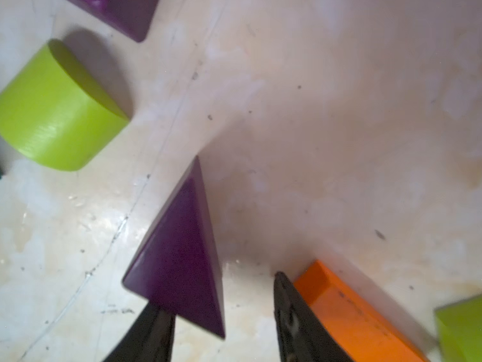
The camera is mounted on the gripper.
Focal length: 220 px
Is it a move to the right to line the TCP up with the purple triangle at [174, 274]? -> no
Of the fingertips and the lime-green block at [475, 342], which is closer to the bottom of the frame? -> the lime-green block at [475, 342]
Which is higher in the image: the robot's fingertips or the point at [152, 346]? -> the robot's fingertips
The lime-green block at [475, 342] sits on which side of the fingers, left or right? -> right
